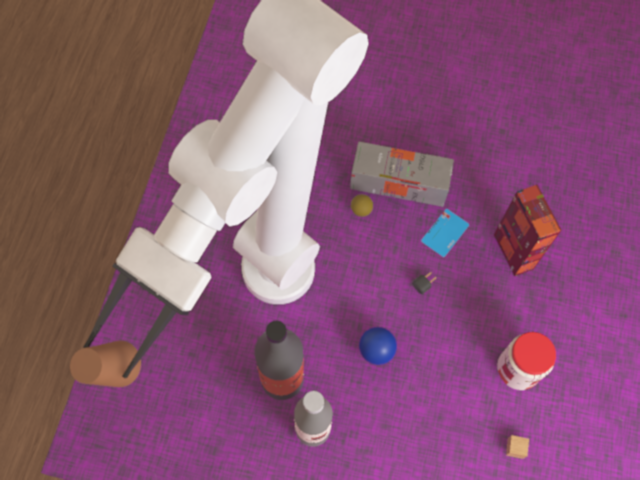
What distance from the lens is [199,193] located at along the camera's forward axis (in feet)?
3.632

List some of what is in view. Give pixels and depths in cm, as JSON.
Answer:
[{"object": "cup", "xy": [105, 364], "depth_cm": 111.0}, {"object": "block", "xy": [517, 447], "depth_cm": 139.2}]

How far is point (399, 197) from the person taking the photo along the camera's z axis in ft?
5.239

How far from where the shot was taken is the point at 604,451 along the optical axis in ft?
4.661

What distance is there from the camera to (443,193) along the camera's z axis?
1544 mm

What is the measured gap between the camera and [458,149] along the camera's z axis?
5.393 ft

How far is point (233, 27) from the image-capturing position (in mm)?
1749

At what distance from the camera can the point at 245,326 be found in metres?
1.498

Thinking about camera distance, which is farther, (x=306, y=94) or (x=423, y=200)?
(x=423, y=200)

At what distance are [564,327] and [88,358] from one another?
33.56 inches

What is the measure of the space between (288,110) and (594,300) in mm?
791

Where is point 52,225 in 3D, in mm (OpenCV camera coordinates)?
(-782, -42, 2419)

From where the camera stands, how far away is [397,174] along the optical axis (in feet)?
5.053

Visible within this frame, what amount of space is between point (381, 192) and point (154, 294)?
0.597 m

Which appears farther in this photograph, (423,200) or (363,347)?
(423,200)

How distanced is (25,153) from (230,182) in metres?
1.632

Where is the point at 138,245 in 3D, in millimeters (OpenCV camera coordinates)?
(-252, 8, 1148)

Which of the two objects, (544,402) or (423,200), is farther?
(423,200)
